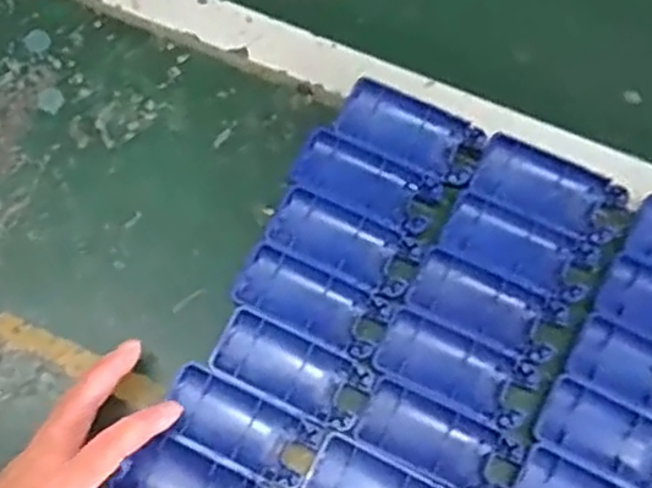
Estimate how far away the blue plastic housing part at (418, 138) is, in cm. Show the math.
Opposite edges: (346, 97), (475, 160)
True size ≈ 9.6 cm
Size in the image = sqrt((475 - 346)^2 + (160 - 97)^2) = 144 px
Focal length ≈ 780 px
Depth = focal length * true size / size in the image = 780 * 9.6 / 144 = 52.0 cm
